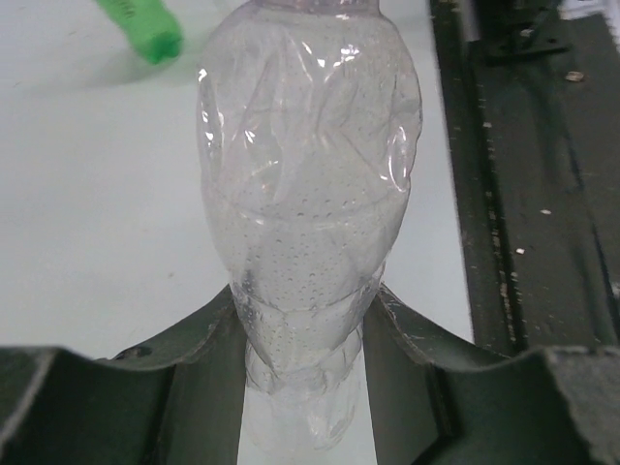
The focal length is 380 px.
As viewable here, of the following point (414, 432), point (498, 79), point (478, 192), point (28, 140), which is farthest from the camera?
point (28, 140)

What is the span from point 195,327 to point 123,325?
279 mm

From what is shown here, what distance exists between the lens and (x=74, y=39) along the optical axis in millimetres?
510

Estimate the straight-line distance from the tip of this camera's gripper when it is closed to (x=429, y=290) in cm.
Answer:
16.4

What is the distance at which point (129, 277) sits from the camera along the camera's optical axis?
0.345 m

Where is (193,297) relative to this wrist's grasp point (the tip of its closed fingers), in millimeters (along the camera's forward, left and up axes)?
(175, 101, -36)

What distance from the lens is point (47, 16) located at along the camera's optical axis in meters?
0.544

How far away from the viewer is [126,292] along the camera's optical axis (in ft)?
1.116

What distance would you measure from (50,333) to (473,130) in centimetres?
42.0

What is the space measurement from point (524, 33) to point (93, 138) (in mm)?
458

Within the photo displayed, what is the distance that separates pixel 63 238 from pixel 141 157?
11.4cm

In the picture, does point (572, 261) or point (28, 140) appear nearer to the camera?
point (572, 261)

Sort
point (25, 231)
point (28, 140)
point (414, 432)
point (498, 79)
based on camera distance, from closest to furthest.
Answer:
1. point (414, 432)
2. point (498, 79)
3. point (25, 231)
4. point (28, 140)

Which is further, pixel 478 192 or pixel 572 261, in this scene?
pixel 478 192

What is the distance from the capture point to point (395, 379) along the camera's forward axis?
8.8 centimetres

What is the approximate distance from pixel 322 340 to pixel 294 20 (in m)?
0.083

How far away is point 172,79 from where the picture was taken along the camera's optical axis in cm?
43.6

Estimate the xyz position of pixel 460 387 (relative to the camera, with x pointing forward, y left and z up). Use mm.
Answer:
(51, -20, -21)

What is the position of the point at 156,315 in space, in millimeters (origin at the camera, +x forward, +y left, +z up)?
(325, 135, -69)

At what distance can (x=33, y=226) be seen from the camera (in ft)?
1.297

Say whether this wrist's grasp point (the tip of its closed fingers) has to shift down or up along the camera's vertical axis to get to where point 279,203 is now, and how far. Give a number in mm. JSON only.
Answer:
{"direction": "up", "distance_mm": 25}

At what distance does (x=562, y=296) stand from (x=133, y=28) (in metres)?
0.475

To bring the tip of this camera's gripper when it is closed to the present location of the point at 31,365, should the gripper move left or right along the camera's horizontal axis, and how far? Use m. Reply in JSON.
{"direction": "left", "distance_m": 0.024}

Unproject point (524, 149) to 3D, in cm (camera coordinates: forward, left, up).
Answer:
(30.7, -17.3, 7.0)

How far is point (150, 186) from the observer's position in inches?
15.02

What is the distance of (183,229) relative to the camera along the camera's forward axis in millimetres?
353
